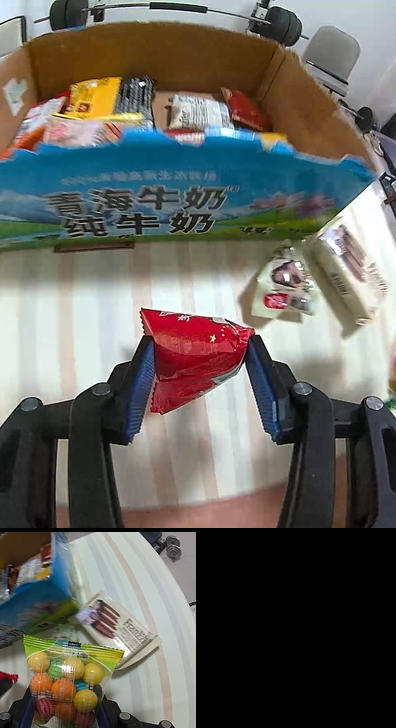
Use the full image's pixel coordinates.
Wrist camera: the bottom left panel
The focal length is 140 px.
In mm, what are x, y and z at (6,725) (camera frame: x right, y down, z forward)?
(-46, 49, 52)

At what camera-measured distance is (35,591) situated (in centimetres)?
14.9

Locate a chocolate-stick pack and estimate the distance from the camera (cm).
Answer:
(117,625), 19.2 cm

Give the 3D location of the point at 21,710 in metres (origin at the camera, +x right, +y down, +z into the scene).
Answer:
(-0.044, 0.047, 0.066)

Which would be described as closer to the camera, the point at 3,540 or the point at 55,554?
the point at 55,554

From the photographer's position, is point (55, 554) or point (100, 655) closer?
point (100, 655)

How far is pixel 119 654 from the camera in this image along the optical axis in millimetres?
97

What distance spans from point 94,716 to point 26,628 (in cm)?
19.1

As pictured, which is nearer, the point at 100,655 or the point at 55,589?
the point at 100,655

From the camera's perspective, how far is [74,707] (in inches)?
3.35

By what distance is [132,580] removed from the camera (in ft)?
0.84

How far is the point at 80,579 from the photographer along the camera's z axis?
278mm

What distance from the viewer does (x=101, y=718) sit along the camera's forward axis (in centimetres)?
8.0

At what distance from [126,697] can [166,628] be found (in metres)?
0.12

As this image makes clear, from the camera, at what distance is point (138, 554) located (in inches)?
10.70

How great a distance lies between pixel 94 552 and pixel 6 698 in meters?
0.38

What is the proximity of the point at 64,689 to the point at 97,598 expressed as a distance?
157mm

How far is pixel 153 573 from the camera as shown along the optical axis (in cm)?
25.1
